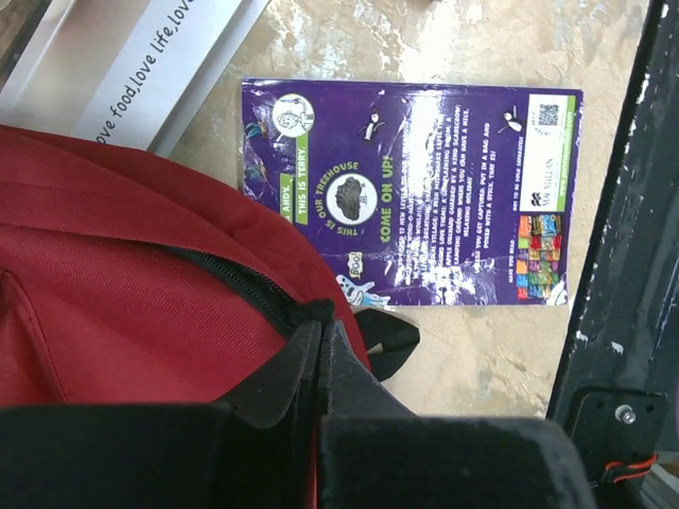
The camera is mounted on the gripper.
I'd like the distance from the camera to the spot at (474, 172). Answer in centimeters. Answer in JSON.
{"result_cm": 24.2}
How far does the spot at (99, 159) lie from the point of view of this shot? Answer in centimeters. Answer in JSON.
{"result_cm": 18.7}
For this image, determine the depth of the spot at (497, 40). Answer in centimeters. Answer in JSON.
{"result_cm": 24.6}
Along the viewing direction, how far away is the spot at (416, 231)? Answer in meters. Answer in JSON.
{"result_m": 0.247}
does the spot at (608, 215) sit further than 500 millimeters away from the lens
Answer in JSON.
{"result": false}
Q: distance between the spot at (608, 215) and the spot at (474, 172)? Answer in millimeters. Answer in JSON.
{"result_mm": 108}
